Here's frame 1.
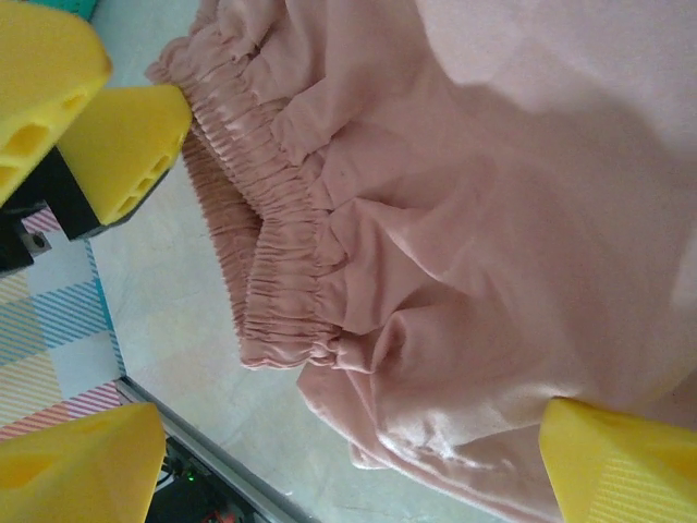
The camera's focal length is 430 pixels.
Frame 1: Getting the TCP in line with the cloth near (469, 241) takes 35 millimeters right and 23 millimeters up.
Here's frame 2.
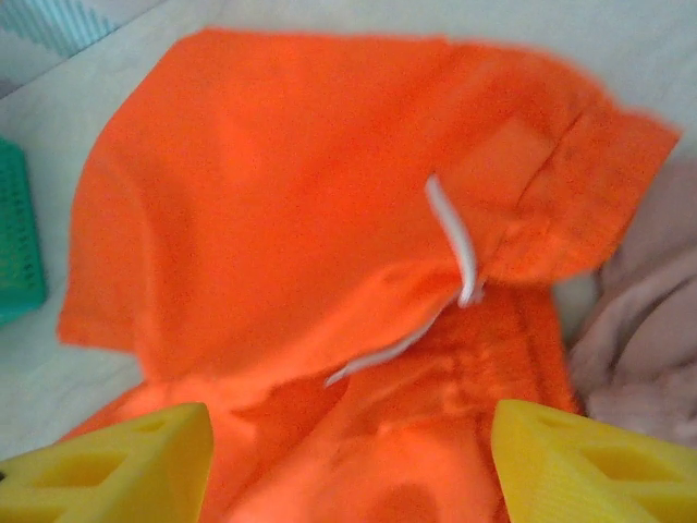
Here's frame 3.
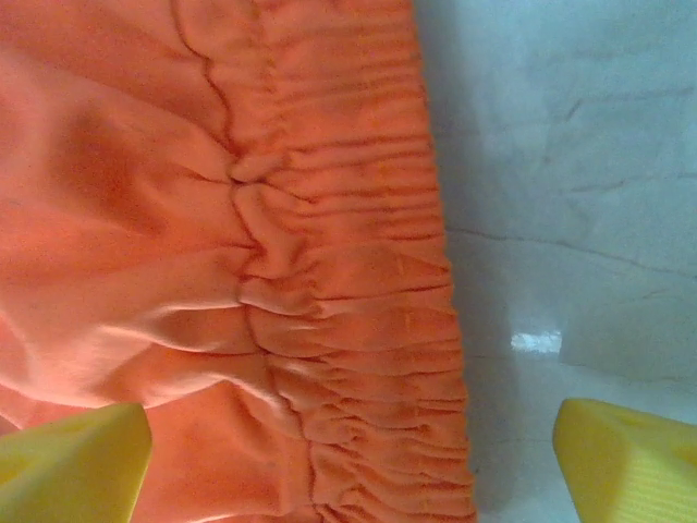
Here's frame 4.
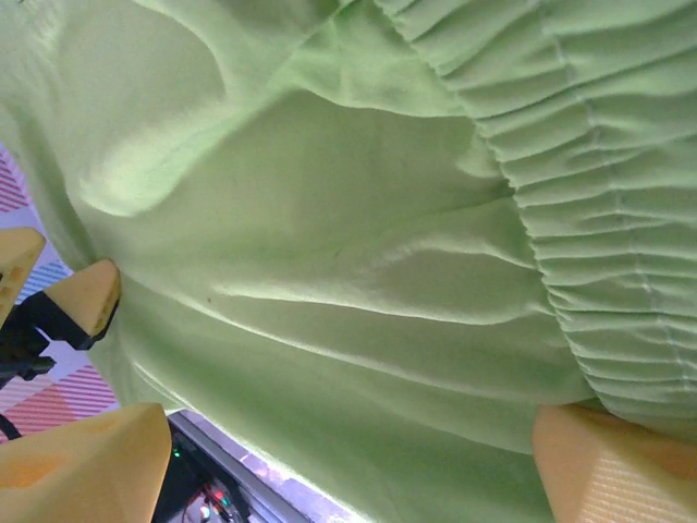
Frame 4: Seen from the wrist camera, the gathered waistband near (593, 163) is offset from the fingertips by 36 millimeters right.
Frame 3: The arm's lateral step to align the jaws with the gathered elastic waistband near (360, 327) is 2 millimeters right.
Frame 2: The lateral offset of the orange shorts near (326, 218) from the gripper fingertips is 14 millimeters left.
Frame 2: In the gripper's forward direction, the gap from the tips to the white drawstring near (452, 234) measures 108 millimeters.
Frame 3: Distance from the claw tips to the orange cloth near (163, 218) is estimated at 62 millimeters.
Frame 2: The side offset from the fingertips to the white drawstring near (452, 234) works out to 46 millimeters right.
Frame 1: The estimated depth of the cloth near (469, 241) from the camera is 125 millimeters.
